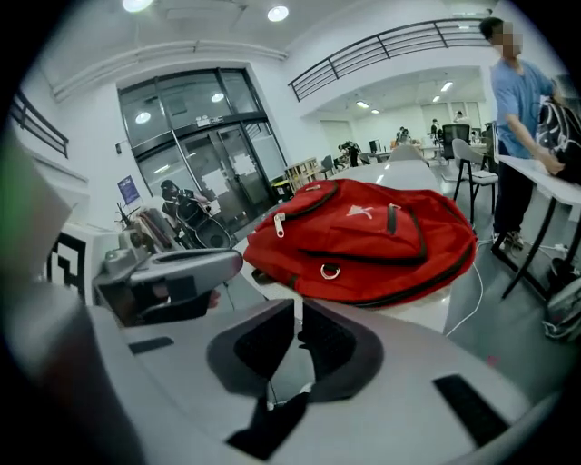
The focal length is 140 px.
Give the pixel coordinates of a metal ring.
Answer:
(328, 271)

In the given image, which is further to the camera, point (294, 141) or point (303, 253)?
point (294, 141)

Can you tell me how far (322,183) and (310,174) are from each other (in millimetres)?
2656

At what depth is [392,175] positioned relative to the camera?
59.1 centimetres

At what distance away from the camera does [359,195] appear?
309 mm

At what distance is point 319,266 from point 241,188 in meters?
3.444

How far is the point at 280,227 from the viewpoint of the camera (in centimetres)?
23.4

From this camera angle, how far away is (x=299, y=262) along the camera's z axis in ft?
0.813

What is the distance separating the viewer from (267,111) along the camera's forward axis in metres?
3.141

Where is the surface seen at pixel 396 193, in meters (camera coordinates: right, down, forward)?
(0.274, -0.102, 0.320)

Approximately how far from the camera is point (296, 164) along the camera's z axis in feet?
8.573

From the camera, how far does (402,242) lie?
180 mm

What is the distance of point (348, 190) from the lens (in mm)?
317

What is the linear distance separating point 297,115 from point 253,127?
158.6 centimetres

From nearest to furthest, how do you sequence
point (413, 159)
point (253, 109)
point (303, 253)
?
point (303, 253) < point (413, 159) < point (253, 109)

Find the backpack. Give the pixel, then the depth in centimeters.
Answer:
(372, 240), 19.8 centimeters

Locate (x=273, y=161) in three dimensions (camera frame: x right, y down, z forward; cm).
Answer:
(-64.9, -203.5, 371.5)

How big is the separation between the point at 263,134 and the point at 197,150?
1.901m

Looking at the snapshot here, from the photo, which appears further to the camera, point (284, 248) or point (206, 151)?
point (206, 151)
